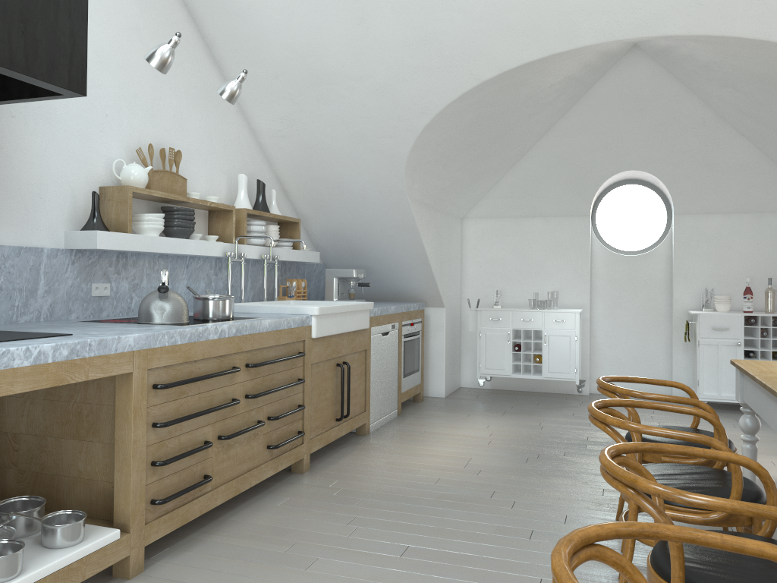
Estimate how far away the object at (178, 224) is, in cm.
424.5
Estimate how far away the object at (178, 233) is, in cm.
424.5
